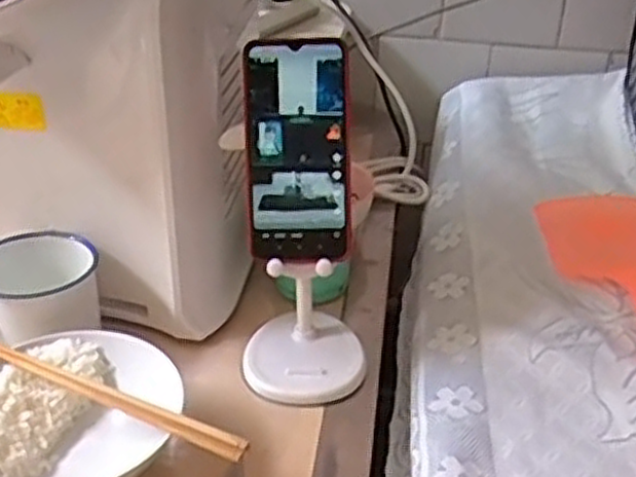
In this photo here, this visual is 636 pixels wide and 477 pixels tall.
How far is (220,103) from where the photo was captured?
61.3cm

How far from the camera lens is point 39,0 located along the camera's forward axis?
53.4 centimetres

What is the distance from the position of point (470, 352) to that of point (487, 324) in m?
0.04

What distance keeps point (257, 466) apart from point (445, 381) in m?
0.17

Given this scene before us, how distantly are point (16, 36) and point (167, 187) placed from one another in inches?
5.90

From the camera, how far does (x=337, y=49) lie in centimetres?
56.3

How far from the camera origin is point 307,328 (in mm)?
663

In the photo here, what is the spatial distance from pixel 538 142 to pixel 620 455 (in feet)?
1.49

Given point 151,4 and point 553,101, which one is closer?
point 151,4

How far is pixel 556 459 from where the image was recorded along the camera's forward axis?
563 millimetres

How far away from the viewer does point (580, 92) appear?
1.00 metres

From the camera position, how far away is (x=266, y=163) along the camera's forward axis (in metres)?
0.58

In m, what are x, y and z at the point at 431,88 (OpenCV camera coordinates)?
(0.155, -0.205, 1.089)

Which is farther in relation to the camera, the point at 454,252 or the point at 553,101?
the point at 553,101

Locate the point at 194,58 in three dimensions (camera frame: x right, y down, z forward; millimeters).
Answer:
(-91, -133, 579)

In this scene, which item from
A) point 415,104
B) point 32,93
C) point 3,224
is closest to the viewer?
point 32,93

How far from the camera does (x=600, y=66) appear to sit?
1.01 meters

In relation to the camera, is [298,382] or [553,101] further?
[553,101]

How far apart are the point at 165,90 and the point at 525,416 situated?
0.36 meters

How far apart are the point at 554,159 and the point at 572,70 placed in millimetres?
181

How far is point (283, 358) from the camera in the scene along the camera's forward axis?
0.64 m

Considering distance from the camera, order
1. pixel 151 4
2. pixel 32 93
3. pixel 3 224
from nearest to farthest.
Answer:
1. pixel 151 4
2. pixel 32 93
3. pixel 3 224

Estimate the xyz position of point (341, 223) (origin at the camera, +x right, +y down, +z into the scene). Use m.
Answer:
(0.017, -0.011, 0.581)
